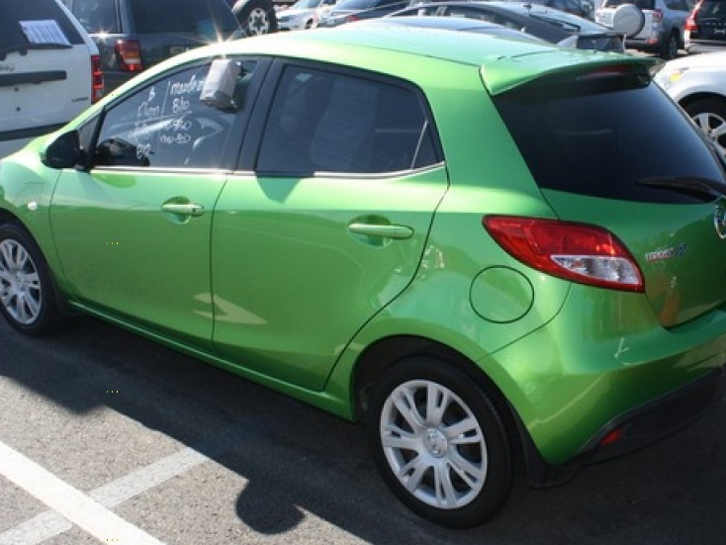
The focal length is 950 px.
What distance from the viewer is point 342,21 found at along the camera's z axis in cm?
2128

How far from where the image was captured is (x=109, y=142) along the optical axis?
4.54 metres

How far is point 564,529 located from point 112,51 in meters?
8.57

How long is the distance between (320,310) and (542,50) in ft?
4.32

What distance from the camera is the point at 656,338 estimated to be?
3.08 metres

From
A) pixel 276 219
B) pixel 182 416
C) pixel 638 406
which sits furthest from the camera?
pixel 182 416

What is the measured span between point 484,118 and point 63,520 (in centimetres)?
210

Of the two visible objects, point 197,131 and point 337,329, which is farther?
point 197,131

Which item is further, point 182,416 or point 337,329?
point 182,416

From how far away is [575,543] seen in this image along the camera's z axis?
130 inches

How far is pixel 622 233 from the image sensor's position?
304cm

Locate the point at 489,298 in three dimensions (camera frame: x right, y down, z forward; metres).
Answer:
(0.41, 0.08, 3.06)

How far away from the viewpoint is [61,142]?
460 centimetres

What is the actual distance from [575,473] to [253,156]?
1.76 m

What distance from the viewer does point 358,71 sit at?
360cm

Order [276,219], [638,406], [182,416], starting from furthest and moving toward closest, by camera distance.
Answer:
1. [182,416]
2. [276,219]
3. [638,406]

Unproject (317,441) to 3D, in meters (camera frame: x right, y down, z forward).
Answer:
(-0.20, 0.73, 4.11)

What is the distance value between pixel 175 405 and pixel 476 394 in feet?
6.06

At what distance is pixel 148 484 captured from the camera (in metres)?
3.79

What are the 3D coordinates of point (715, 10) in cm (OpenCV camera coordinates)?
(795, -592, 2112)

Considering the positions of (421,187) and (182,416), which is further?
(182,416)

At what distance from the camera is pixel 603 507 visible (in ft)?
11.6

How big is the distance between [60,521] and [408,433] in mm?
1311
